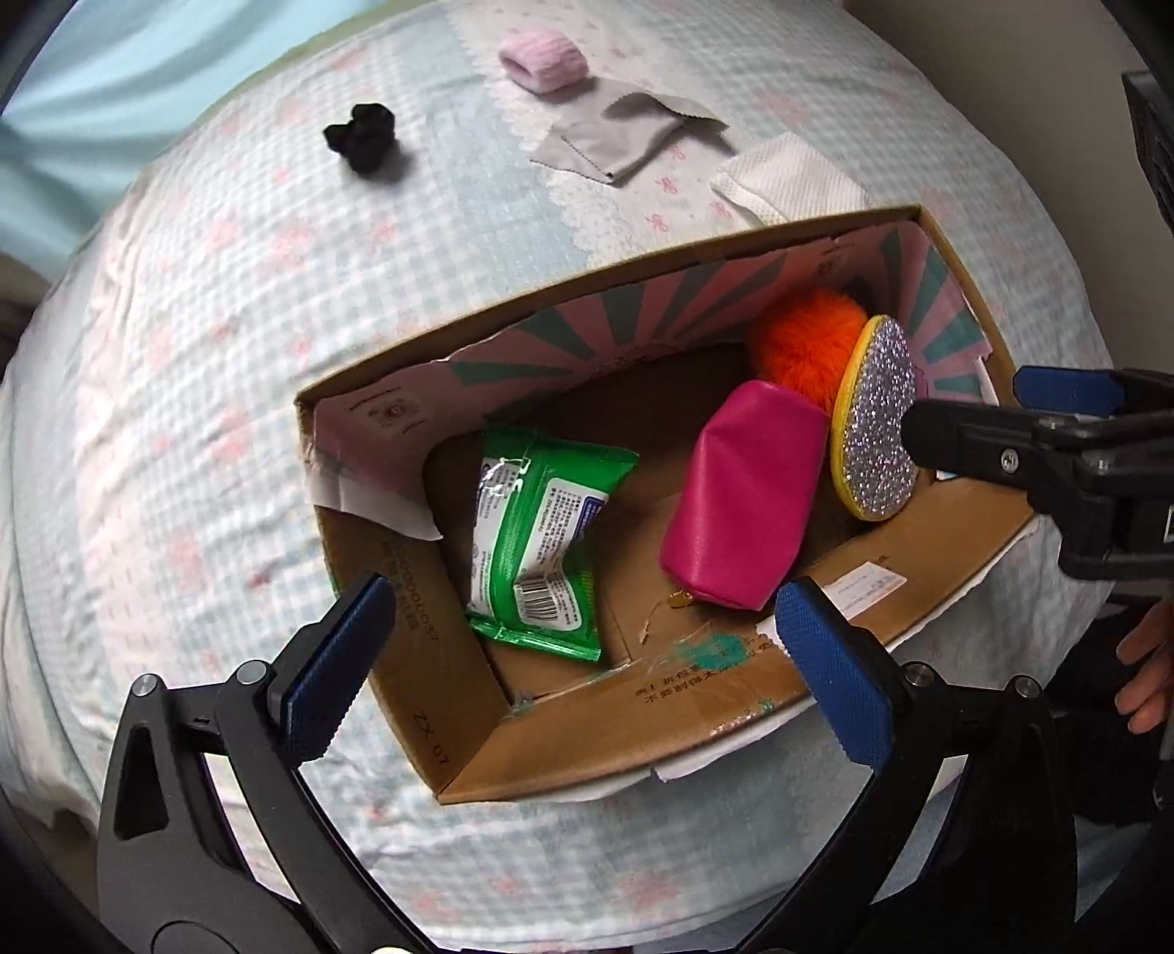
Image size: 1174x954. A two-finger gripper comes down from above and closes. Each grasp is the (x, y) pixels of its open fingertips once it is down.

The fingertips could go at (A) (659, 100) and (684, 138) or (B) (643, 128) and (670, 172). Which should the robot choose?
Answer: A

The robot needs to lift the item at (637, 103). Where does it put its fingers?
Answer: [[661, 92], [707, 150]]

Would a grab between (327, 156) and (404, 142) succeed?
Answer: Yes

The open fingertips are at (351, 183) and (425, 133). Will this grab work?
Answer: No

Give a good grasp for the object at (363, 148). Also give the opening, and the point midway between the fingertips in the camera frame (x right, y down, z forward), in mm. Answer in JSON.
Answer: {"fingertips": [[338, 169], [399, 117]], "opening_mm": 67, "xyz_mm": [-175, -247, 270]}

